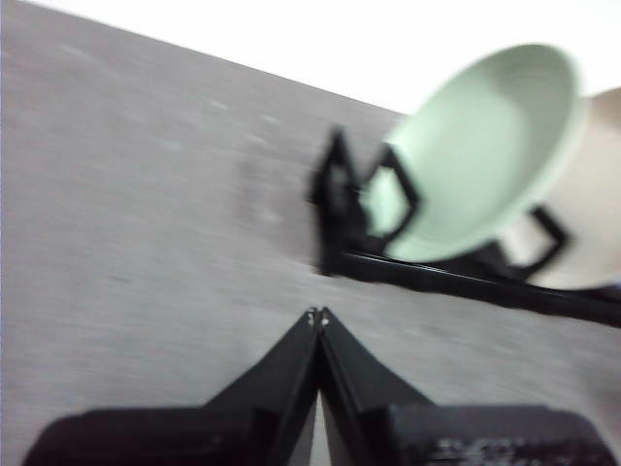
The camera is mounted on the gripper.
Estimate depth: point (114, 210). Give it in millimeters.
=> 320 mm
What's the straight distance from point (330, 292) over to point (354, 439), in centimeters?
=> 25.1 cm
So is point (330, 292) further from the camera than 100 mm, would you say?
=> Yes
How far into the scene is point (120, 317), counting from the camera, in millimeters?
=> 250 mm
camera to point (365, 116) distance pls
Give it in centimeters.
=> 70.0 cm
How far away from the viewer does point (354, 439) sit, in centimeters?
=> 7.7 cm
